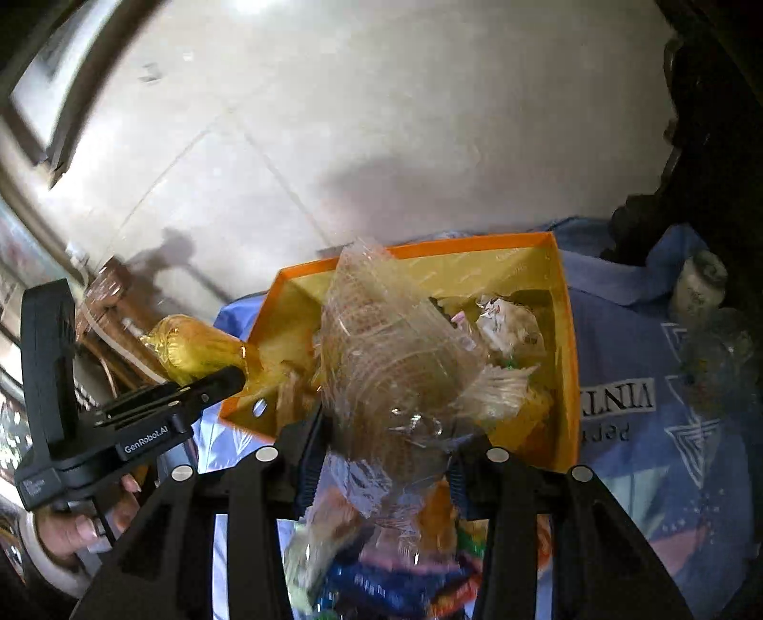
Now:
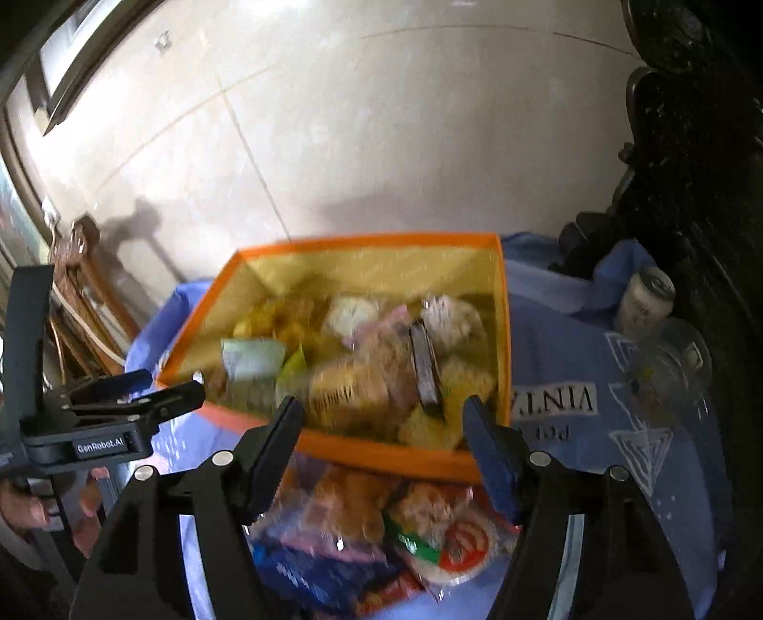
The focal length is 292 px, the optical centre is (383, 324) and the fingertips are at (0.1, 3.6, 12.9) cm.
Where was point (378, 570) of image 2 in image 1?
[450, 576]
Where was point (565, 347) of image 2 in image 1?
[624, 342]
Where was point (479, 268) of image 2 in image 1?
[534, 266]
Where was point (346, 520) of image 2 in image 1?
[422, 536]
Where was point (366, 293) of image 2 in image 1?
[421, 299]
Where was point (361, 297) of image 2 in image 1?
[416, 304]
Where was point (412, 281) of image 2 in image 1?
[467, 284]
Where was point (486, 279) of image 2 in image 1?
[542, 276]
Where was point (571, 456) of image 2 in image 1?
[629, 455]
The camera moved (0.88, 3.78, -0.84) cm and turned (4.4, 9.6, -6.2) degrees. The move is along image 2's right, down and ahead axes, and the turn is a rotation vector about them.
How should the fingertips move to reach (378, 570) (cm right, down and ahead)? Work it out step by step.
Match in image 1: (450, 576)
Lens distortion: too large to triangulate
Depth ~ 17.4 cm
Right of the camera ~ -0.4 cm
Down from the camera ~ 19.9 cm
From the fingertips = (right, down, depth) - fingertips = (-0.4, 19.9, 17.4) - (0.1, 3.6, 12.9) = (-0.5, 16.3, 4.5) cm
Is that point where the fingertips would close? no
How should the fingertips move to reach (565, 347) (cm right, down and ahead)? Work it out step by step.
Match in image 1: (624, 342)
Lens distortion: too large to triangulate
Depth ~ 27.7 cm
Right of the camera ~ 20.2 cm
Down from the camera ~ 2.6 cm
From the fingertips = (right, down, depth) - fingertips = (20.2, 2.6, 27.7) - (0.1, 3.6, 12.9) = (20.1, -1.0, 14.8) cm
Is that point where the fingertips would close? no
